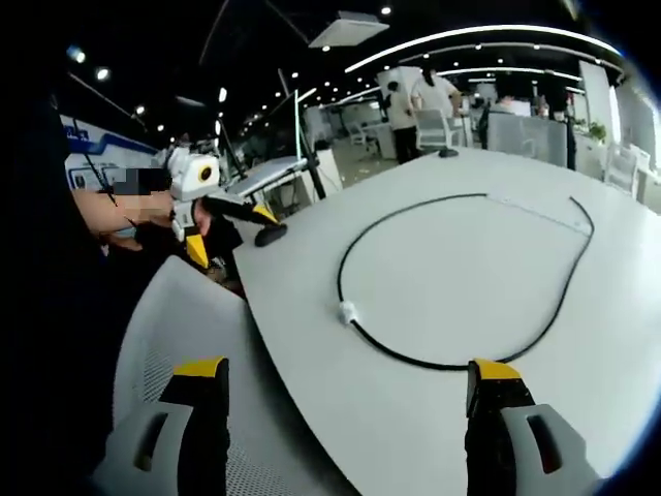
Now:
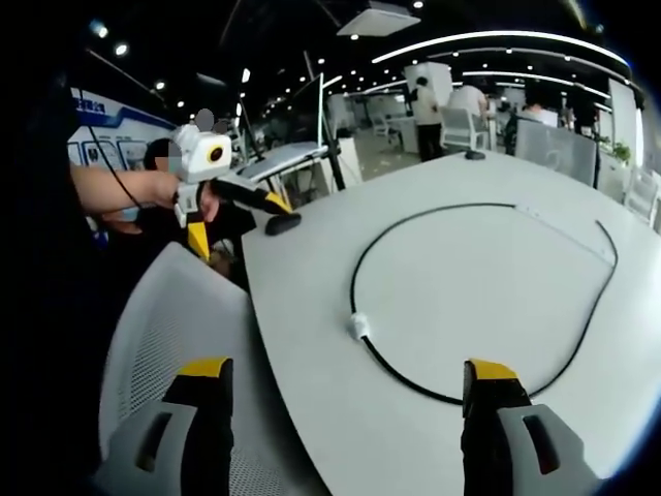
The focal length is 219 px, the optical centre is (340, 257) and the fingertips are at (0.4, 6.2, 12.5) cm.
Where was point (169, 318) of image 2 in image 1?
[174, 324]
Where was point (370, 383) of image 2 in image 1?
[362, 361]
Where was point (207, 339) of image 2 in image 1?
[209, 341]
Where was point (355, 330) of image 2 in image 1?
[344, 316]
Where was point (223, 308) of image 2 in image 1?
[223, 314]
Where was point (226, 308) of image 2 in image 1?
[226, 313]
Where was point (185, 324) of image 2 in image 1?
[189, 329]
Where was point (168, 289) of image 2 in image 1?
[171, 299]
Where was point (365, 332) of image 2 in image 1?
[353, 316]
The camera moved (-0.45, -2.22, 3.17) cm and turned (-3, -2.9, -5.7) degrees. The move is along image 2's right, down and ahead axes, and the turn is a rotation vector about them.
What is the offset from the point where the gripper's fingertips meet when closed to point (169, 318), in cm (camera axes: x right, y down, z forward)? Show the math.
In image 1: (174, 324)
Lens distortion: too large to triangulate
Estimated depth ≈ 20.6 cm
Right of the camera ≈ -21.4 cm
Down from the camera ≈ 7.7 cm
Offset = (right, down, depth) − fingertips = (-21.4, 7.7, 20.6) − (0.4, 6.2, 12.5) = (-21.8, 1.5, 8.1) cm
Between the fingers? no
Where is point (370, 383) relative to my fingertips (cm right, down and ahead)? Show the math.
In image 1: (362, 361)
Lens distortion: too large to triangulate
Estimated depth ≈ 20.0 cm
Right of the camera ≈ 3.1 cm
Down from the camera ≈ 13.1 cm
Offset = (right, down, depth) − fingertips = (3.1, 13.1, 20.0) − (0.4, 6.2, 12.5) = (2.7, 6.9, 7.5) cm
Between the fingers? no
